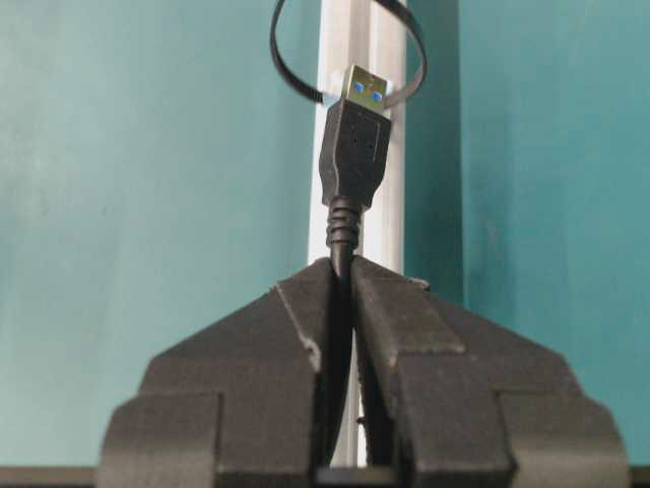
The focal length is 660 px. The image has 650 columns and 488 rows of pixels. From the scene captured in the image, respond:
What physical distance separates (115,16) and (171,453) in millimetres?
233

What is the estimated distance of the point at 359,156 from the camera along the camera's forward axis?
134 mm

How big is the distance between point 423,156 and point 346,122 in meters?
0.11

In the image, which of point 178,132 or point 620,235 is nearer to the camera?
point 620,235

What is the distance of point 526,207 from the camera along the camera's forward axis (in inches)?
8.98

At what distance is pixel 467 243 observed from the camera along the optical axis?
0.23 m

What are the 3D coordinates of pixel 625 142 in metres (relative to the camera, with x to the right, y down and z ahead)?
(0.107, -0.039, 0.233)

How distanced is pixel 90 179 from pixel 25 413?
0.09 m

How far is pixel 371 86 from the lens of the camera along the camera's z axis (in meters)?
0.14

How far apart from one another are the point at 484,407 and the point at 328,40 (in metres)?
0.17

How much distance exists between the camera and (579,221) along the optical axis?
0.23 m

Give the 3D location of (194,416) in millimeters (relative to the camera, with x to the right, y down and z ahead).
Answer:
(-15, 20, 80)

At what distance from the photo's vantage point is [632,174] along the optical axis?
0.23m

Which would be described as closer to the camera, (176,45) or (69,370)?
(69,370)

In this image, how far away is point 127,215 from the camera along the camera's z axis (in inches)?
9.43

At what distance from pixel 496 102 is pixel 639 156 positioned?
53 mm

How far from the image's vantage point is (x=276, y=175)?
0.24m

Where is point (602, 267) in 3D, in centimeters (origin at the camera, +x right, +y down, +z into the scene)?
(9.4, 0.5, 21.9)

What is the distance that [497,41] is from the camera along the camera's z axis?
250mm

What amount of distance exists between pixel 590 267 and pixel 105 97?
0.19 m
